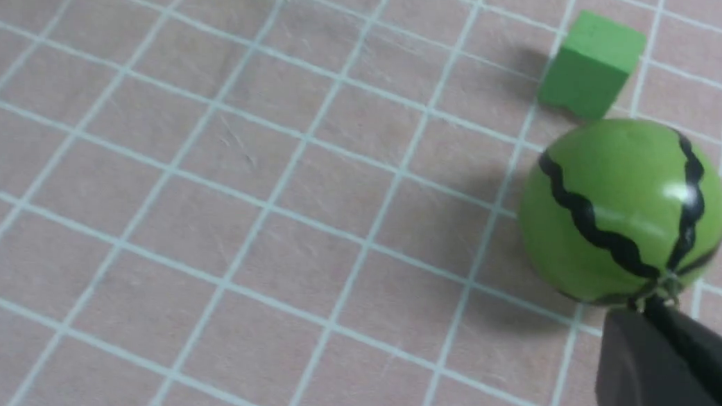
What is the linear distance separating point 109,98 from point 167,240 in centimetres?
8.2

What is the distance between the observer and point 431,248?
27.8 cm

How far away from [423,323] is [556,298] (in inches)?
2.35

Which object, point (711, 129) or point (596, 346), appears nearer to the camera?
point (596, 346)

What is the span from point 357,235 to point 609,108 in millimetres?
148

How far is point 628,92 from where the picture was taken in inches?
12.73

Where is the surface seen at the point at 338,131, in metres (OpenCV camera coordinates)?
(-0.011, -0.034, 0.305)

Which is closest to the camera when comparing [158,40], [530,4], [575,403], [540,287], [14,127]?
[575,403]

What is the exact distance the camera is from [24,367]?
0.816 feet

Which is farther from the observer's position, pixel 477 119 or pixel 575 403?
pixel 477 119

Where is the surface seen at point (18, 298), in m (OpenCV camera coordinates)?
(-0.137, 0.039, 0.261)

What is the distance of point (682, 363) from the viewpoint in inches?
3.47

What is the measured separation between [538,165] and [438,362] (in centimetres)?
8.9

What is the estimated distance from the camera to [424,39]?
1.094 feet

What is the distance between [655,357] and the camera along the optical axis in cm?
8.9

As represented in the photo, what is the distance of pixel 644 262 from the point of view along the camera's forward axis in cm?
21.2

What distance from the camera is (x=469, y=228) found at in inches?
11.15

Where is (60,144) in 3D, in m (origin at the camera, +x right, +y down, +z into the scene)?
(-0.136, -0.027, 0.295)

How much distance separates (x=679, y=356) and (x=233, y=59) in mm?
274

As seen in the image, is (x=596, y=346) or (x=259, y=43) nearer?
(x=596, y=346)

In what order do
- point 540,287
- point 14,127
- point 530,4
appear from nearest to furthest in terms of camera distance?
point 540,287 → point 14,127 → point 530,4

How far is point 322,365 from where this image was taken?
0.828 ft

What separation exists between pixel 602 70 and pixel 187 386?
0.22 m
